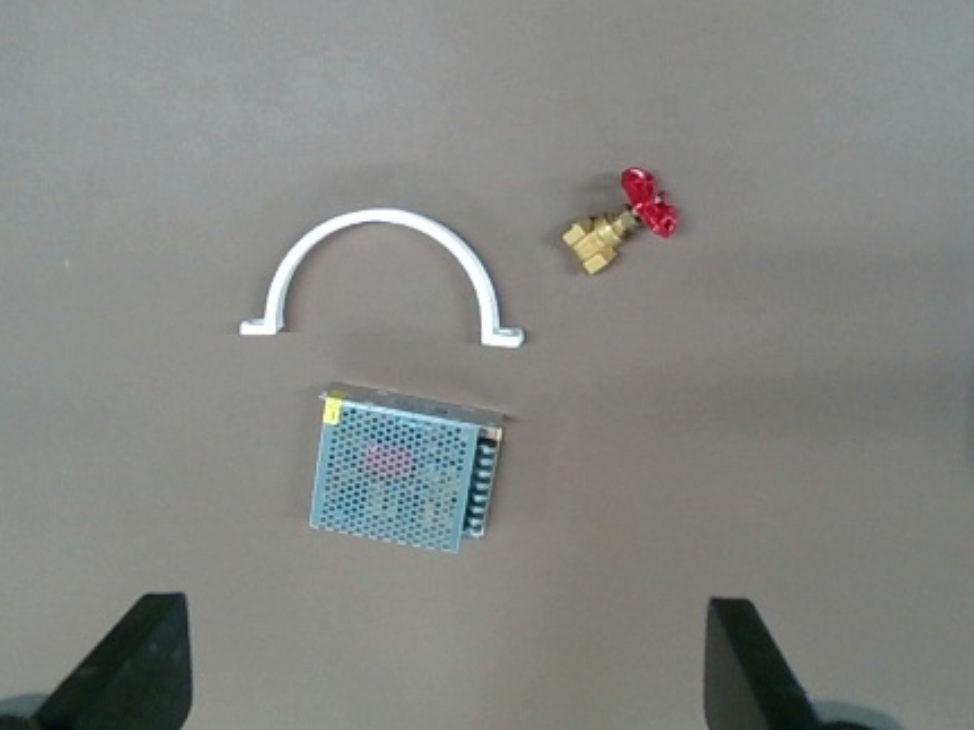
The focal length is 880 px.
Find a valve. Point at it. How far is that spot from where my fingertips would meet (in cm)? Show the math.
Where the fingertips would meet: pixel (447, 646), depth ≈ 16.4 cm
Valve: pixel (593, 238), depth ≈ 59.4 cm
Ahead = object depth - fingertip depth = 59.4 - 16.4 = 43.0 cm
Right of the fingertips ≈ 7.2 cm
Down from the fingertips ≈ -11.4 cm
Straight-line distance = √(ahead² + right² + down²) = √(43.0² + 7.2² + (-11.4)²) = 45.1 cm
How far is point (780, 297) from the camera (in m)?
0.62
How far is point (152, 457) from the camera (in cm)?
66.6
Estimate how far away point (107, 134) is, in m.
0.62
